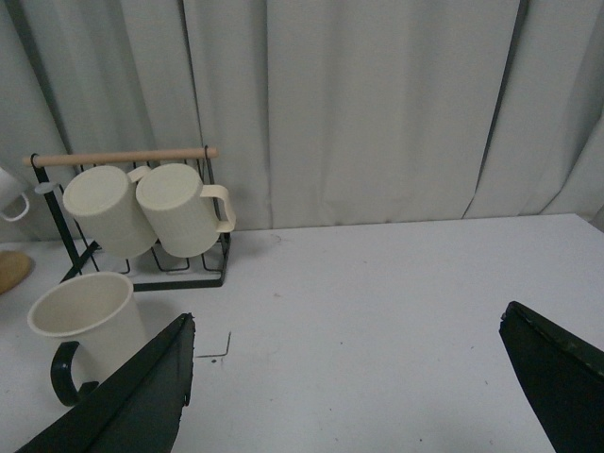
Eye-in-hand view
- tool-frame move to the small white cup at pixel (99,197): left 232mm, then down 105mm, then forward 298mm
